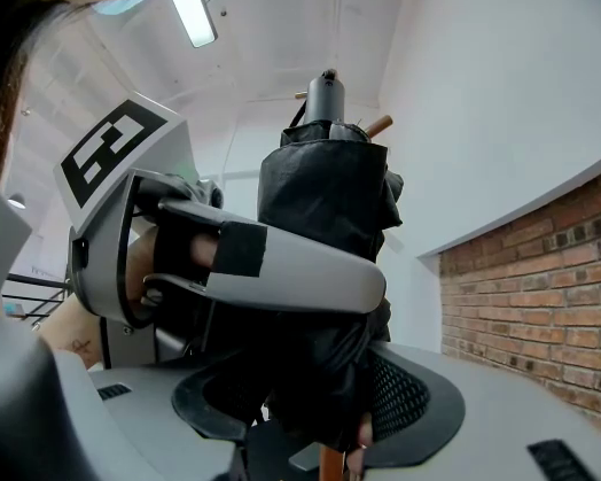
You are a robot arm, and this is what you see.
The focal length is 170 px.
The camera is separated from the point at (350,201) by 4 in.
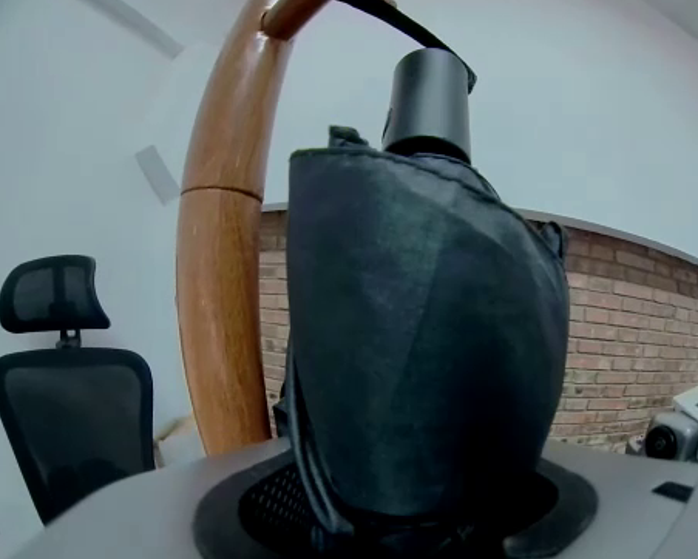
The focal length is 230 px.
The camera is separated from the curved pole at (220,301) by 3 in.
